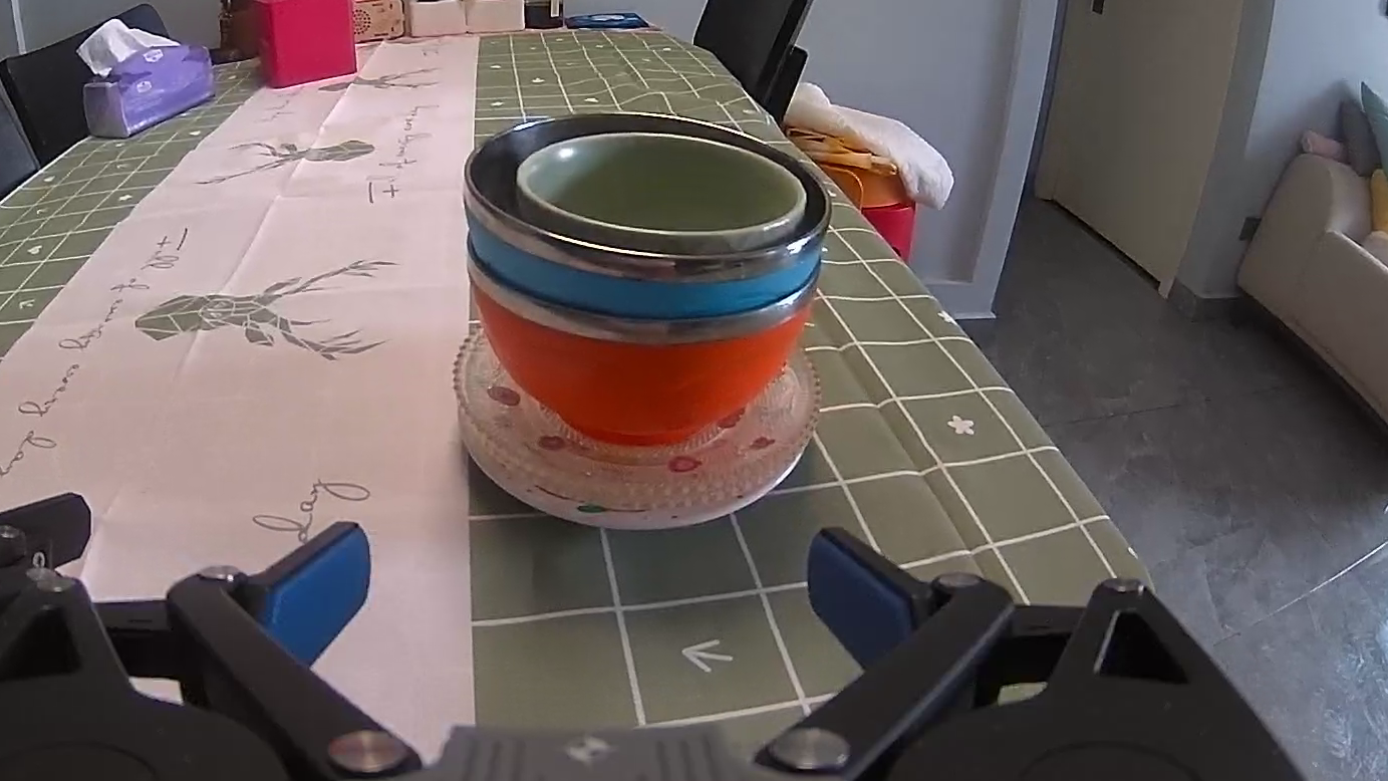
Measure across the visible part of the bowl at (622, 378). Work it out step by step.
True size ~ 10.2 cm
Edges: (491, 344), (783, 368)
Size in the image = sqrt((783 - 491)**2 + (368 - 344)**2) = 293 px
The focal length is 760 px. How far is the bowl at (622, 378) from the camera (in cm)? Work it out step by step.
Depth = focal length * true size / size in the image = 760 * 10.2 / 293 = 26.5 cm
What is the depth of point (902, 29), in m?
1.323
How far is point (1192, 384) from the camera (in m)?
1.611
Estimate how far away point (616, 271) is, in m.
0.217
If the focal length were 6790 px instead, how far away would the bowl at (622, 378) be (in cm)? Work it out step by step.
Depth = focal length * true size / size in the image = 6790 * 10.2 / 293 = 236.4 cm
